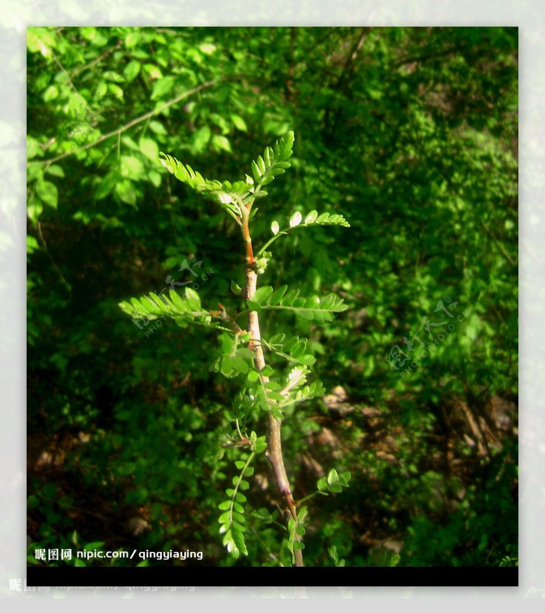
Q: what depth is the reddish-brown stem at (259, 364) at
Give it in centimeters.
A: 68.9
